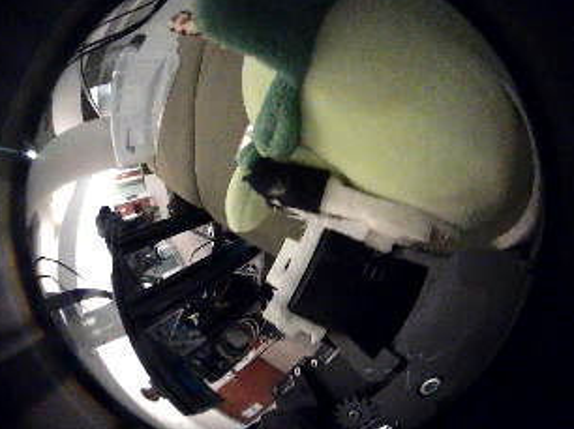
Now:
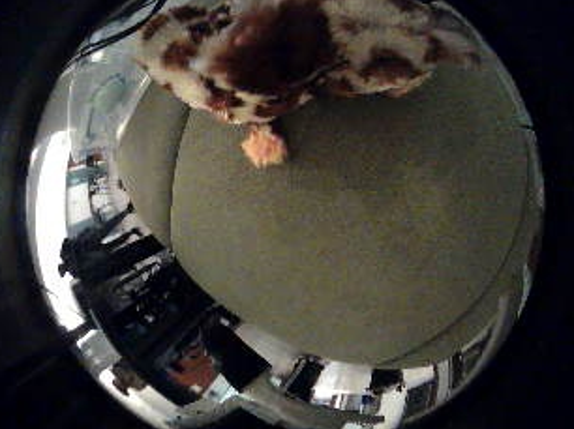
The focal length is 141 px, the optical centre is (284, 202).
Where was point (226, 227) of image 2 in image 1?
[222, 103]
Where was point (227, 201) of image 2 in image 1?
[221, 84]
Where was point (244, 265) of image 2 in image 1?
[237, 122]
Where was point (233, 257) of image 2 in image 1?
[230, 126]
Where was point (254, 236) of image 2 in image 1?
[237, 86]
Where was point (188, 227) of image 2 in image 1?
[203, 143]
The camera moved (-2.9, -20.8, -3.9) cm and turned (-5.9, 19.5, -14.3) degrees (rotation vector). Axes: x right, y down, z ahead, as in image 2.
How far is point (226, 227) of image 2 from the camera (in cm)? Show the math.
In image 1: (222, 103)
Lens distortion: too large to triangulate
Estimated depth ≈ 15.6 cm
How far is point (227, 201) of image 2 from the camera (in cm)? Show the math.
In image 1: (221, 84)
Lens distortion: too large to triangulate
Estimated depth ≈ 14.5 cm
